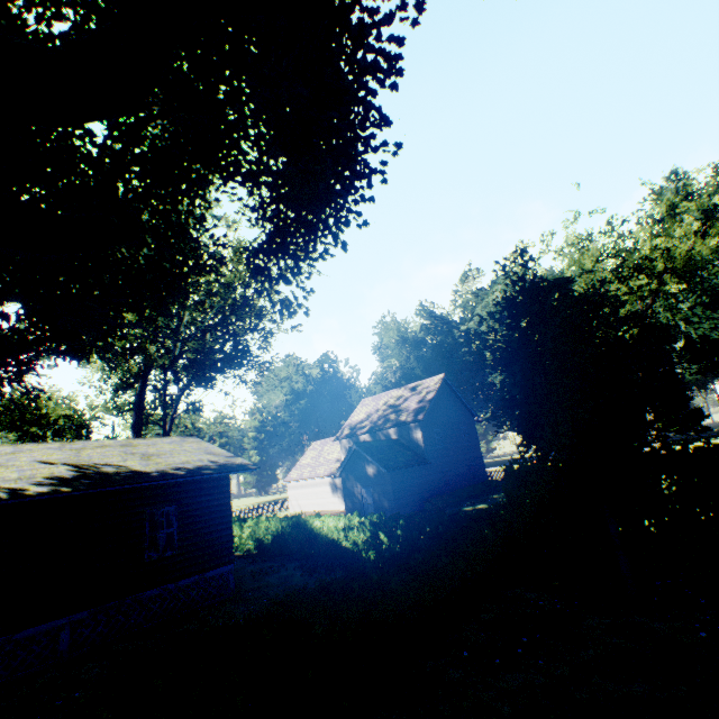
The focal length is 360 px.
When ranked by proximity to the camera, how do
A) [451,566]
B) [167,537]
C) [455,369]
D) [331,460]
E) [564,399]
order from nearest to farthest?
[564,399] → [451,566] → [167,537] → [331,460] → [455,369]

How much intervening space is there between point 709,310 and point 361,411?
53.3 metres

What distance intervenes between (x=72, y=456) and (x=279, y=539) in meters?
10.5

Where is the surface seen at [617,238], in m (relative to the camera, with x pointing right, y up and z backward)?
(18.06, 8.46, -25.19)

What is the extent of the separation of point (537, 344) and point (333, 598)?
27.5 feet

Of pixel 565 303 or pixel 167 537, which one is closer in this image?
pixel 565 303

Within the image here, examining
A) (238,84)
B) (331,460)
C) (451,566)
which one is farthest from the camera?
(331,460)

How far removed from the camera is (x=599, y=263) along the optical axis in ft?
94.3

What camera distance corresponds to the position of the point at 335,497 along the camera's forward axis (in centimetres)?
3709

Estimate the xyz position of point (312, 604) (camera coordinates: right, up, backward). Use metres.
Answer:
(-0.85, -4.48, -6.57)

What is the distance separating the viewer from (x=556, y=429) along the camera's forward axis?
8.25 metres

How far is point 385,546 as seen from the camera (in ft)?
48.3

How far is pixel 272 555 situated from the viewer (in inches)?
758

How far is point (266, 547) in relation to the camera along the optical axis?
65.7ft

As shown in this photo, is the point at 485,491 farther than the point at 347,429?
No

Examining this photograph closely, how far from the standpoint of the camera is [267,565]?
17.4 m

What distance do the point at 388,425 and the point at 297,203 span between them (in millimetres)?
24670

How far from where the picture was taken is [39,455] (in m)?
13.1

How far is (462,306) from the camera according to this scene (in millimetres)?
73938

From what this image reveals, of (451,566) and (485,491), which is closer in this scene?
(451,566)

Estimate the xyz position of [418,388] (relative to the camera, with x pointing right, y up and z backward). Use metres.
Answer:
(5.94, -2.89, -36.22)

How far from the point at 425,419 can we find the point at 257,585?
20.4 m

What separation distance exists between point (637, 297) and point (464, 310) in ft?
142
